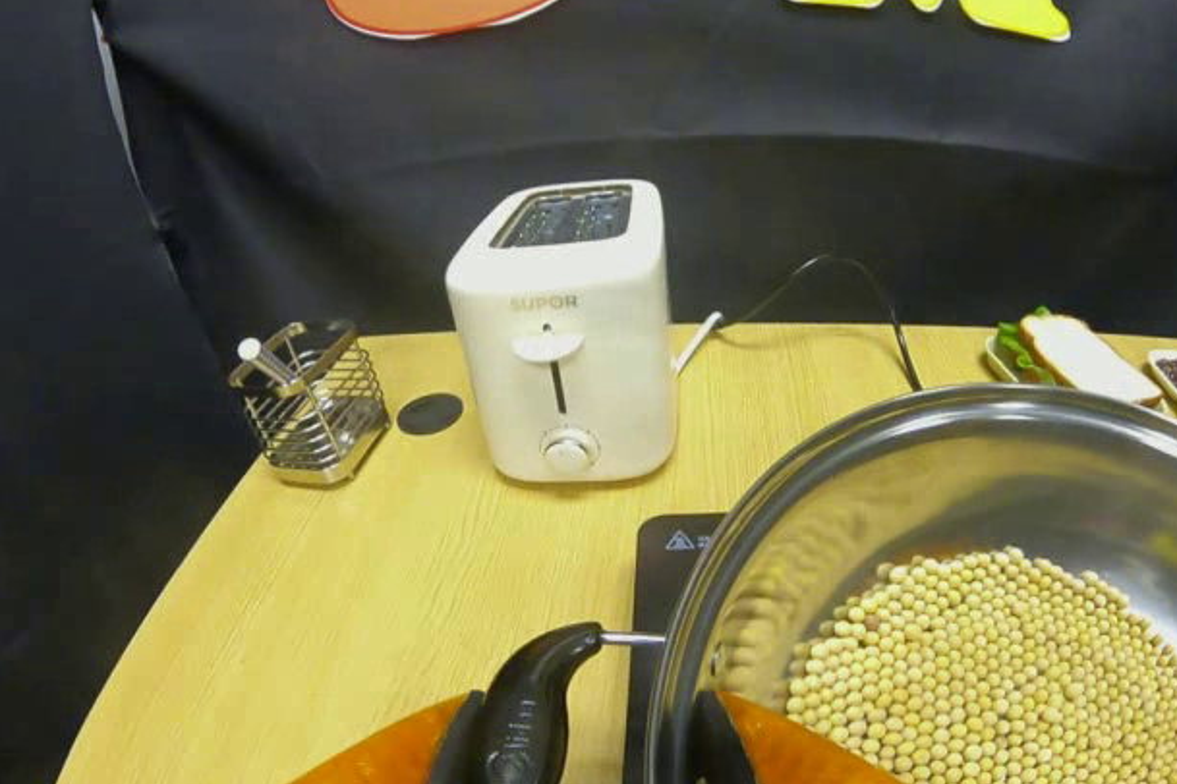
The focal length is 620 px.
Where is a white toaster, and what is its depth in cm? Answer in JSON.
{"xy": [563, 323], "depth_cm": 30.9}
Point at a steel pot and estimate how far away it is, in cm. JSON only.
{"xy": [1081, 487], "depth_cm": 19.9}
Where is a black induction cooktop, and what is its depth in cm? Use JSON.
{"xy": [673, 555], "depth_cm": 27.3}
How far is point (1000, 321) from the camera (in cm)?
60.2
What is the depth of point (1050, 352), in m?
0.409
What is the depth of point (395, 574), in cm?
32.8
